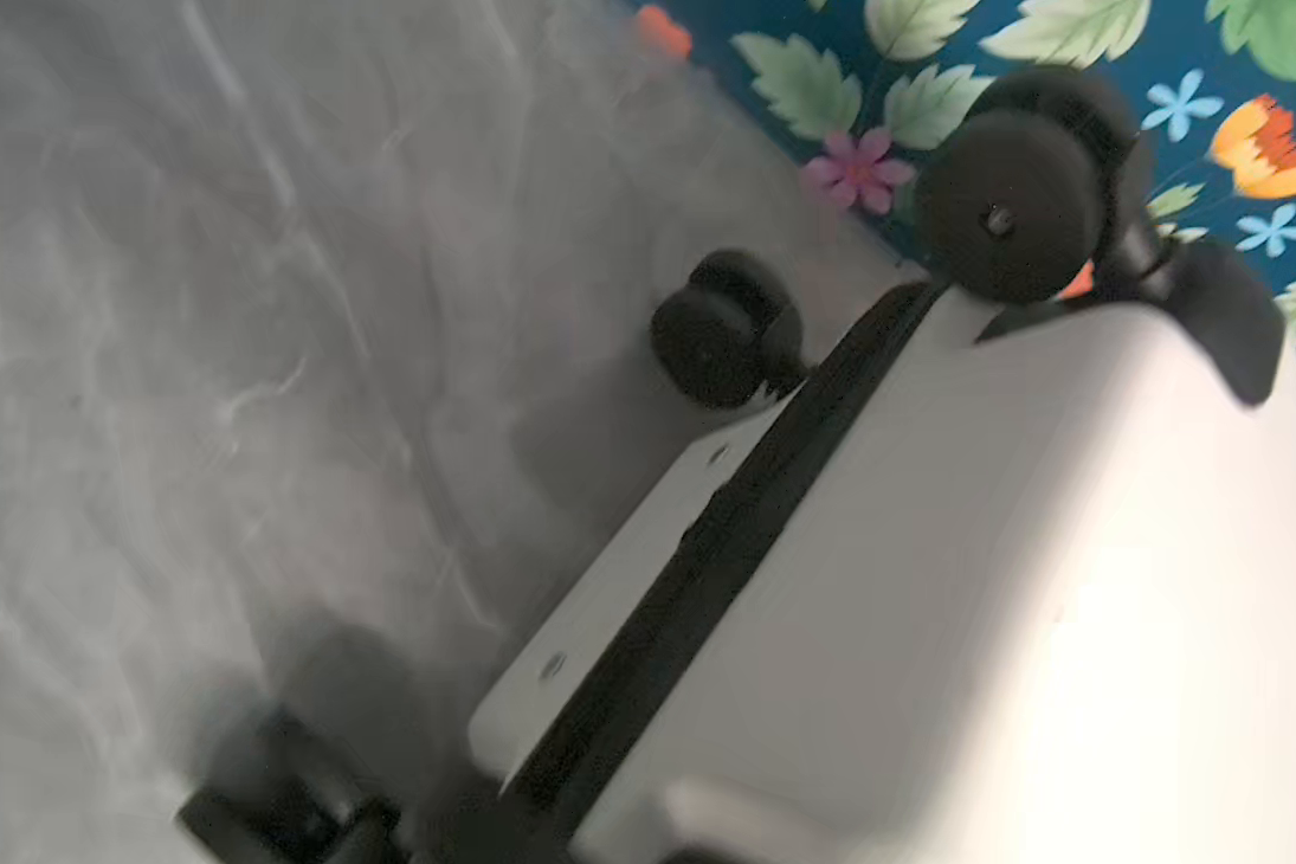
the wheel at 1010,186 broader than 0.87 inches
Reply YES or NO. YES
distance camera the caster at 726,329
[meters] The caster at 726,329 sits about 0.36 meters away.
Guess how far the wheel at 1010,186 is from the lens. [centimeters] I'd say 22 centimeters.
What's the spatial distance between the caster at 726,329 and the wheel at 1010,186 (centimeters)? Estimated: 16 centimeters.
